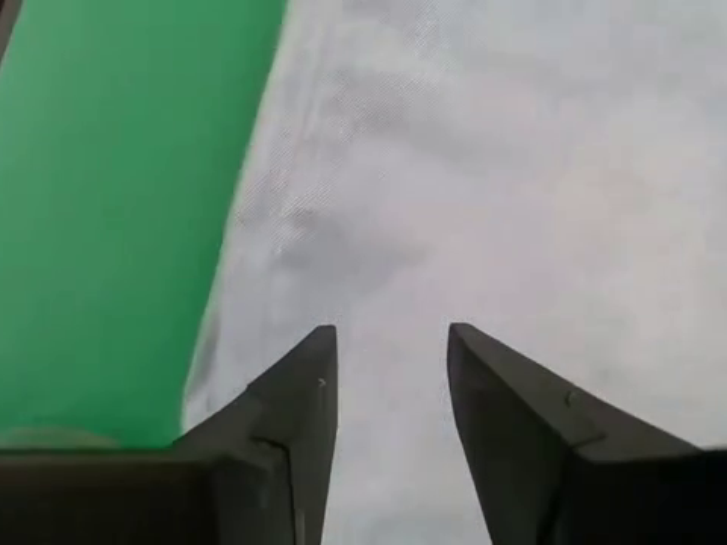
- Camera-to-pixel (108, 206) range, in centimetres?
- about 19.1 centimeters
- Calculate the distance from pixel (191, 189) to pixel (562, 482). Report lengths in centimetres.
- about 17.3 centimeters
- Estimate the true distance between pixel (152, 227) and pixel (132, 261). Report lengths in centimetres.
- about 1.6 centimeters
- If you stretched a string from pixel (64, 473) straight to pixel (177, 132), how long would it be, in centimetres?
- about 18.2 centimeters
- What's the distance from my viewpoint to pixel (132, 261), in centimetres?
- about 19.3 centimeters
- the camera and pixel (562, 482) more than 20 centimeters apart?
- no
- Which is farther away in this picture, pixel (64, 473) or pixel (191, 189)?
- pixel (191, 189)
